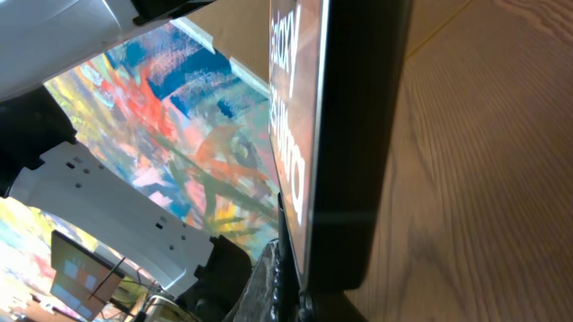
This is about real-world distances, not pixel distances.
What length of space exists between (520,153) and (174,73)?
2.748 feet

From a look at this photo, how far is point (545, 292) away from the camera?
197mm

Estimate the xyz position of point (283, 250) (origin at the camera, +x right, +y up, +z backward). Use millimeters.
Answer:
(0, -27, -84)

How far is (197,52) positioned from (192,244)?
62.4 centimetres

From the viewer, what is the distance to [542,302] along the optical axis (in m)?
0.20

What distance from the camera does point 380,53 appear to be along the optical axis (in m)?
0.04

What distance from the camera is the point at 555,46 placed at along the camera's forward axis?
1.044 ft

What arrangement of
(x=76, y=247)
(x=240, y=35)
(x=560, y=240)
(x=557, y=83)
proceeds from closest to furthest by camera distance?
1. (x=560, y=240)
2. (x=557, y=83)
3. (x=240, y=35)
4. (x=76, y=247)

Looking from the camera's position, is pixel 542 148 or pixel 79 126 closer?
pixel 542 148

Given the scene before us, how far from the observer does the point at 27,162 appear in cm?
26.5

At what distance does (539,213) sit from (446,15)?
51.1cm

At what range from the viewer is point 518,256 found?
0.22 m

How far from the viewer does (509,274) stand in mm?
221

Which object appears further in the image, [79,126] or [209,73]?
[79,126]

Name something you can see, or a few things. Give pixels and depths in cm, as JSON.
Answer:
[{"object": "phone", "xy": [345, 134], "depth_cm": 4.4}]

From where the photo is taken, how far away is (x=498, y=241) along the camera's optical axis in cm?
24.3

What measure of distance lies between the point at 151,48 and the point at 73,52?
0.69 m

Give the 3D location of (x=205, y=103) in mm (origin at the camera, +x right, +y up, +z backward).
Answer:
(-242, 174, -897)
